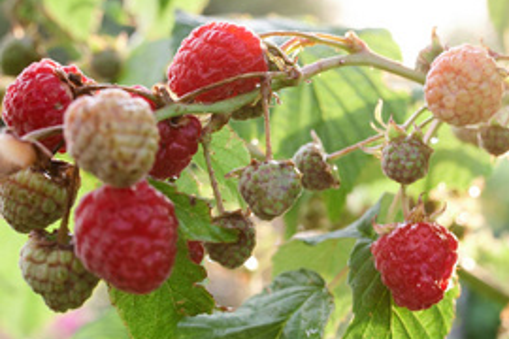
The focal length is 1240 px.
Query: Which of the raspberry cluster at (415,262) and the unripe green raspberry at (112,136) is the camera farther from? Answer in JSON.
Result: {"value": "raspberry cluster"}
Query: Determine whether the unripe green raspberry at (112,136) is wider than 2in. Answer in JSON.
Result: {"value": false}
Query: Report the depth value at the red ripe raspberry at (127,236). Measure in inches. Roughly is fine. Answer in JSON.
Result: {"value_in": 9}
Query: Does a 2in opening suffice to grasp the red ripe raspberry at (127,236) across its width? Answer in JSON.
Result: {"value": true}
